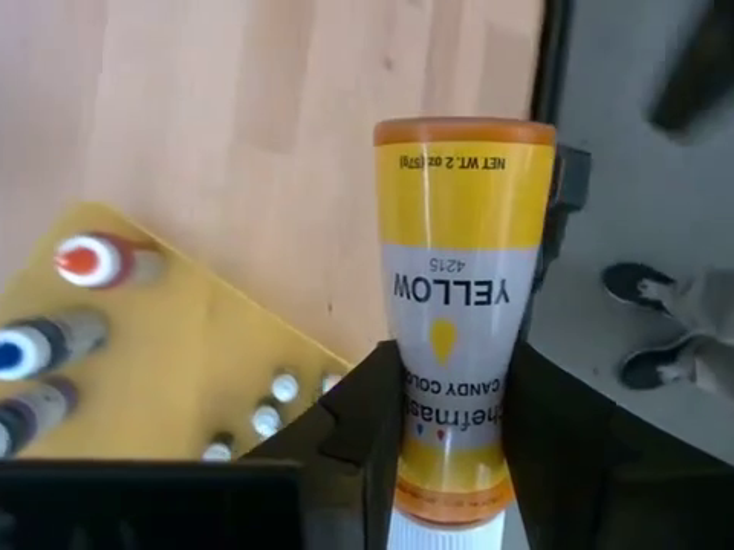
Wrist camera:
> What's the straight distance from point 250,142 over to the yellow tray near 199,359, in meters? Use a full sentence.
Going straight from point 250,142 to the yellow tray near 199,359 covers 0.169 meters.
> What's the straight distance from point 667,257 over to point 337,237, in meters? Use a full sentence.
Going straight from point 667,257 to point 337,237 covers 1.311 meters.
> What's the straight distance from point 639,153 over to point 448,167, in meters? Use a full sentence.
Going straight from point 639,153 to point 448,167 covers 1.508 meters.
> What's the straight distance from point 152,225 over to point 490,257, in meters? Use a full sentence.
Going straight from point 152,225 to point 490,257 covers 0.341 meters.
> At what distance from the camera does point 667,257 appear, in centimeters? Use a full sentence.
The distance between the lens and point 667,257 is 136.2 centimeters.
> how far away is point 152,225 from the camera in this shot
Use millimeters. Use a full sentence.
Relative to the camera, point 152,225 sits at a depth of 376 millimeters.
